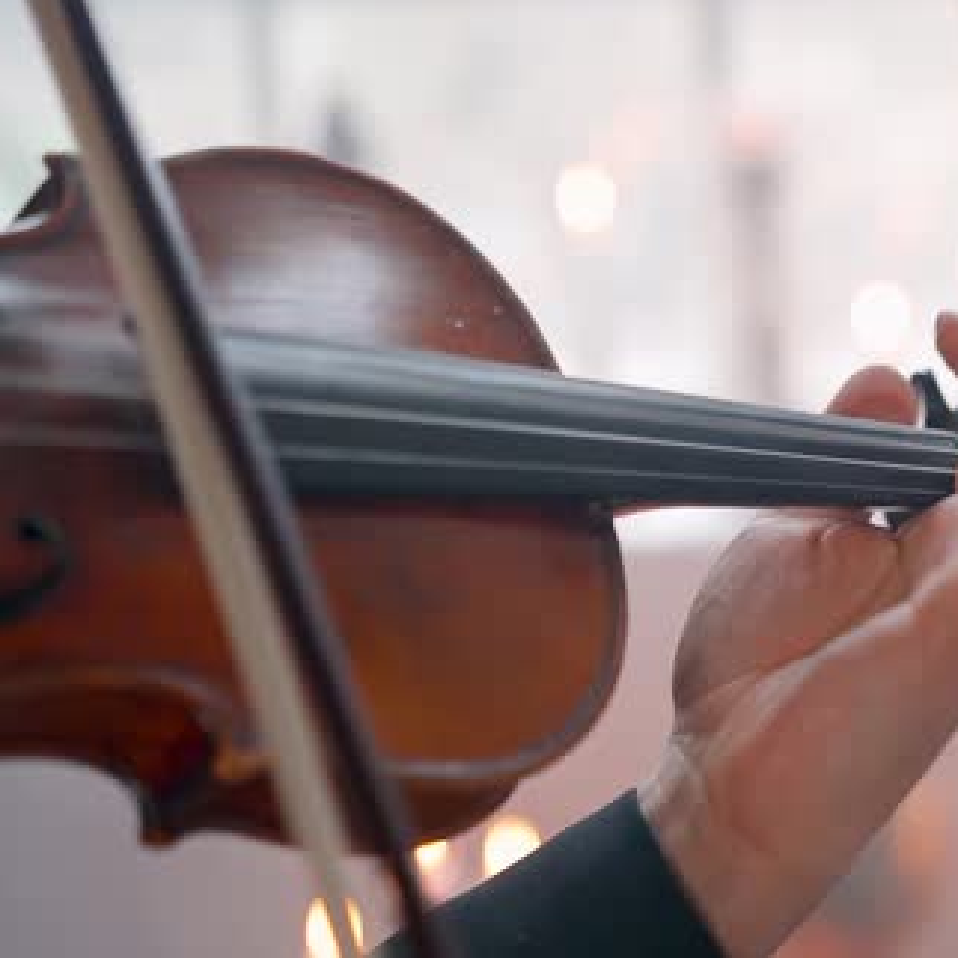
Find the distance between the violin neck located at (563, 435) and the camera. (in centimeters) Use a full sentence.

The violin neck located at (563, 435) sits 89.0cm from the camera.

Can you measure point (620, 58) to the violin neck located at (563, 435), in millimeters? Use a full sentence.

The estimated distance from the violin neck located at (563, 435) to point (620, 58) is 817mm.

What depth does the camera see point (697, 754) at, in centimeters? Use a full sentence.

The z-distance from the camera to point (697, 754) is 92.7cm.

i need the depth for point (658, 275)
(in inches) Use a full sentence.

Along the camera's viewing axis, point (658, 275) is 67.1in out.

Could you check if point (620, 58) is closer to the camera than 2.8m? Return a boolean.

True

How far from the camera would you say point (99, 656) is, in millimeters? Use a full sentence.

In this image, the depth of point (99, 656) is roughly 802mm.

